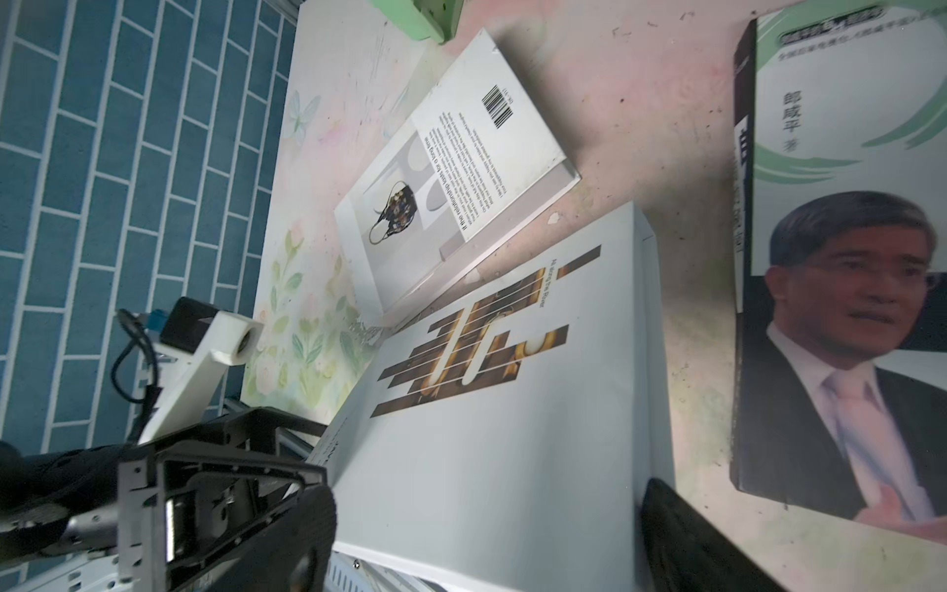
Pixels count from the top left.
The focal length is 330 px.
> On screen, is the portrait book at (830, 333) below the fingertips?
no
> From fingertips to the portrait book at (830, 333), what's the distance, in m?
0.209
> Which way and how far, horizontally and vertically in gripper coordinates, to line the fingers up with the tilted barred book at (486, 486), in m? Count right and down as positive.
0.003, 0.024
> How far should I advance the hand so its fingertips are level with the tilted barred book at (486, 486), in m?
0.023
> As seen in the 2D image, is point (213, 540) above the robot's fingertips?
no
